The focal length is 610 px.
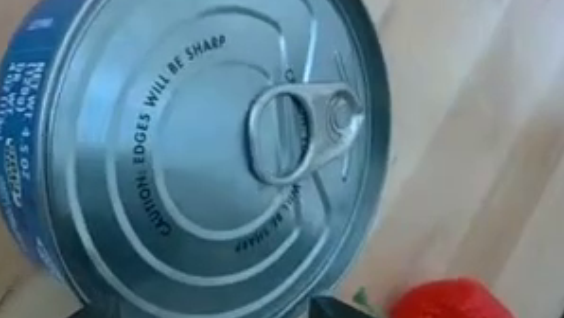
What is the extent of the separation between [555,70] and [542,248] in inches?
2.89

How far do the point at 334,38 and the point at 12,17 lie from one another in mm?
64

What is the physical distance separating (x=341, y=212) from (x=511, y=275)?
158 mm

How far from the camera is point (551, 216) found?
28.1 centimetres

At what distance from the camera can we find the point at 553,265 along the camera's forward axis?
29.0 cm

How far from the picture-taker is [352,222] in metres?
0.14

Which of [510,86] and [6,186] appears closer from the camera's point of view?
[6,186]

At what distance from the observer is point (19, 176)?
94 millimetres

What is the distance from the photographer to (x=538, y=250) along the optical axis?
27.9 cm

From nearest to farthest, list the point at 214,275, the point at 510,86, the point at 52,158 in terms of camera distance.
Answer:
the point at 52,158 → the point at 214,275 → the point at 510,86

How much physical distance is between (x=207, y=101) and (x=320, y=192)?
1.34 inches

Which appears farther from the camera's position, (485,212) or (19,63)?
(485,212)

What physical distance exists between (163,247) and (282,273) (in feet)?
0.10

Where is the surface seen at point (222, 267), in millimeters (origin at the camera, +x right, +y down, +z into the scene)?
(-11, 21, 116)

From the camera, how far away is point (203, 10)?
0.348 ft

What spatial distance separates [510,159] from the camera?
0.25 meters

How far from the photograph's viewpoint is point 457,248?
237mm

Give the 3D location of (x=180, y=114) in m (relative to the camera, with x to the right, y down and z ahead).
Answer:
(-0.018, -0.008, 0.105)

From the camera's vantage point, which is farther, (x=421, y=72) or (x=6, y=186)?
(x=421, y=72)

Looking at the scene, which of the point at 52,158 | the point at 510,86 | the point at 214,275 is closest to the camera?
the point at 52,158

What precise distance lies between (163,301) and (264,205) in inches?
1.06

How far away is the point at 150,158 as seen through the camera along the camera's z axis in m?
0.10

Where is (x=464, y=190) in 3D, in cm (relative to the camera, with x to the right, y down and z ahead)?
(6.3, 1.2, 23.4)
